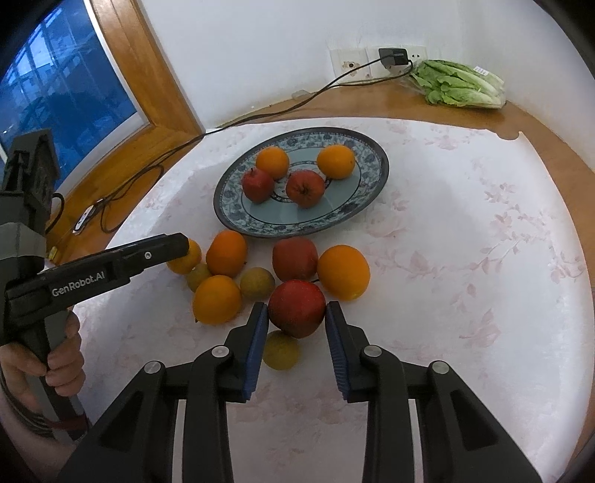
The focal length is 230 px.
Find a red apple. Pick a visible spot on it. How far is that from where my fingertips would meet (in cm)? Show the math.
Where the fingertips would meet: at (299, 312), depth ≈ 12.9 cm
Red apple: at (296, 307), depth ≈ 11.0 cm
Forward = object depth − fingertip depth = 11.0 − 12.9 = -1.9 cm
Right of the fingertips ≈ -0.2 cm
Down from the fingertips ≈ -0.8 cm
Straight-line distance = √(forward² + right² + down²) = √((-1.9)² + (-0.2)² + (-0.8)²) = 2.1 cm
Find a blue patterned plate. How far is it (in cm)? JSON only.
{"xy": [376, 186], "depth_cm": 17.7}
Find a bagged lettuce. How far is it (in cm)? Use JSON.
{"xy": [461, 86], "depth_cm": 25.1}
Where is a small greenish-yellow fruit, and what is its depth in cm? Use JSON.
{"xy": [281, 350], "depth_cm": 11.8}
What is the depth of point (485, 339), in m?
0.099
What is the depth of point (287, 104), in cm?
41.7
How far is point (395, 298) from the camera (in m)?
0.136
